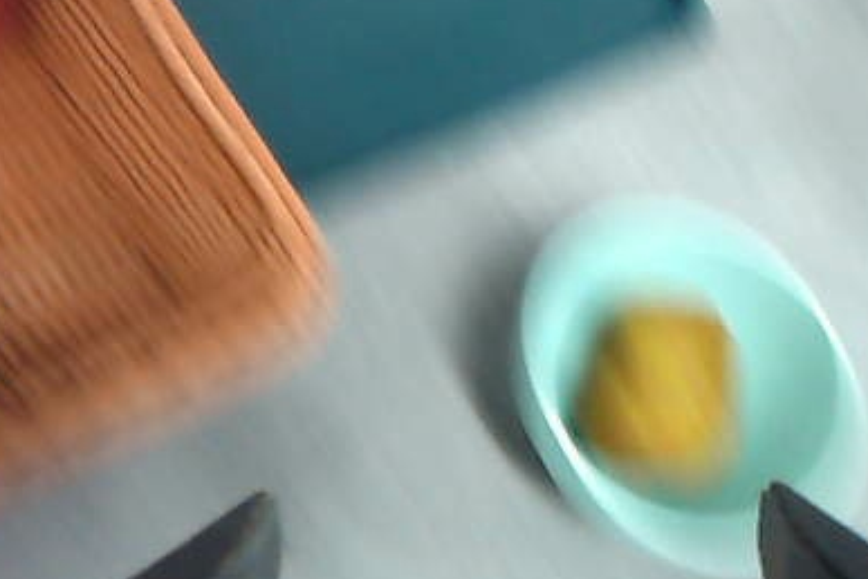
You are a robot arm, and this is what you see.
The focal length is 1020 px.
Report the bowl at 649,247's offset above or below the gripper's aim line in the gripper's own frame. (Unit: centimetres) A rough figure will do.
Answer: 6 cm down.
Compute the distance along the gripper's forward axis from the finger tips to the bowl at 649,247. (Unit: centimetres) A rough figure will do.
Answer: Approximately 27 cm.
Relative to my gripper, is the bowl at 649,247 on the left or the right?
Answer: Right.
